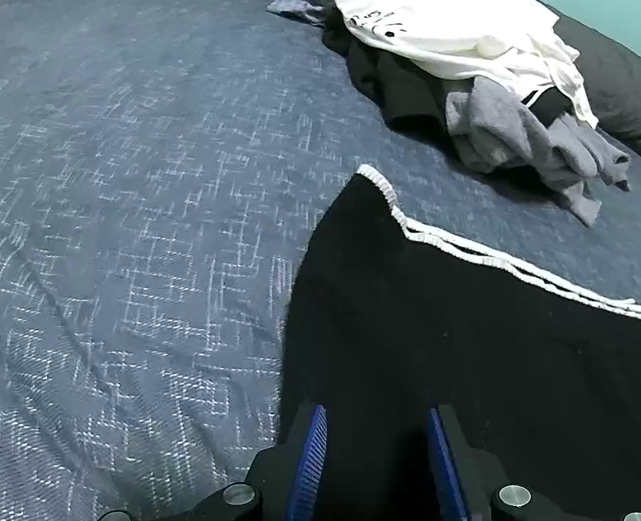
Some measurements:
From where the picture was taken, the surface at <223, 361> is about 16 cm away.
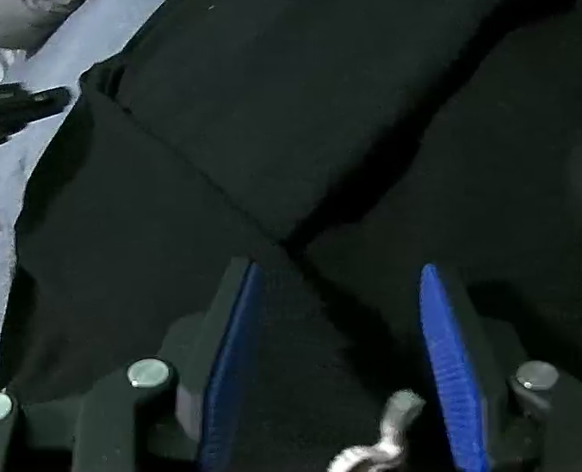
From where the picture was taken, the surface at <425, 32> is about 18 cm away.
